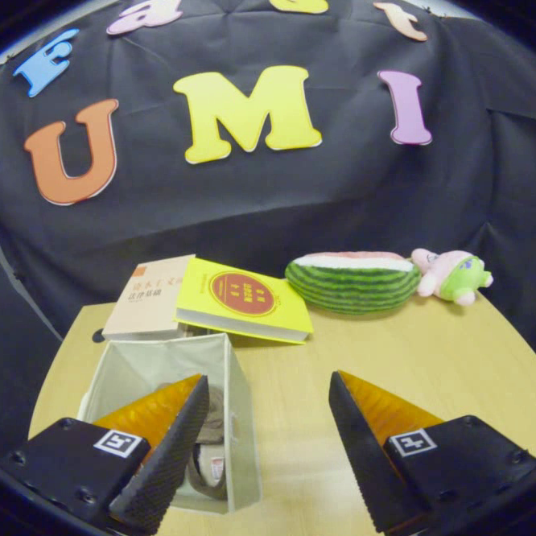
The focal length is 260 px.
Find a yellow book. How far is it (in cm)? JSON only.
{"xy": [237, 301], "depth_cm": 49.3}
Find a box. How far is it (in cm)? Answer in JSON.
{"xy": [141, 364], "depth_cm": 36.2}
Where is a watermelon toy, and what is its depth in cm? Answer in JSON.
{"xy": [355, 283], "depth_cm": 49.7}
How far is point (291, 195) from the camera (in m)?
0.68
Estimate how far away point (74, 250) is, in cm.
65.3
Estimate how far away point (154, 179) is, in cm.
60.3
